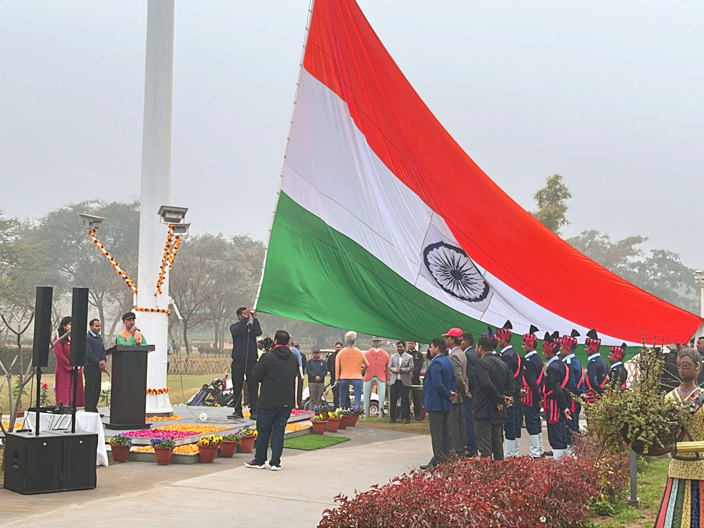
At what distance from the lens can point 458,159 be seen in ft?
47.2

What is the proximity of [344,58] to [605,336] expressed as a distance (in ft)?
20.4

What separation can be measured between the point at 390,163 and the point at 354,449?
457 cm

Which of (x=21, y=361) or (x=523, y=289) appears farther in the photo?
(x=523, y=289)

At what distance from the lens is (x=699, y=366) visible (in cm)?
524

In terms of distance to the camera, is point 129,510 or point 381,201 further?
point 381,201

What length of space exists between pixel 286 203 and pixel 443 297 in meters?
2.98

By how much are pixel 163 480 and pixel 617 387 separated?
599 cm

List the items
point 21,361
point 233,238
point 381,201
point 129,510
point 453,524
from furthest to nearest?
1. point 233,238
2. point 381,201
3. point 21,361
4. point 129,510
5. point 453,524

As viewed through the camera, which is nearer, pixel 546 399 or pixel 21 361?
pixel 21 361

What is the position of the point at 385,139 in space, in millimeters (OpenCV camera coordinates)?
(544, -2029, 13886)

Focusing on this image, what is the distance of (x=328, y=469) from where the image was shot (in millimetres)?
10739

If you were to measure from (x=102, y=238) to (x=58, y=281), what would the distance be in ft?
21.6

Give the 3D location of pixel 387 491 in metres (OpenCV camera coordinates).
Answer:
(0.26, 1.70, 6.36)

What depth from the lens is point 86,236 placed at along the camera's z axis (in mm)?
64557

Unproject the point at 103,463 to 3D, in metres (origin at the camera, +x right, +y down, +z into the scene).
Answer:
(-3.13, 2.52, 10.69)

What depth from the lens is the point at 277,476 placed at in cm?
1001

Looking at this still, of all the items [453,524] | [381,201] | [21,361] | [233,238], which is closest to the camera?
[453,524]

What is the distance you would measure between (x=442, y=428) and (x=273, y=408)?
2.12m

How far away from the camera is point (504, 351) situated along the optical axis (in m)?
11.7

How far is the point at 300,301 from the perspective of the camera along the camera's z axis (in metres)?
13.0

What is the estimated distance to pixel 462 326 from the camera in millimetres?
13820

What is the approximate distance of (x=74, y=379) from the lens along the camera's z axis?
28.6 feet
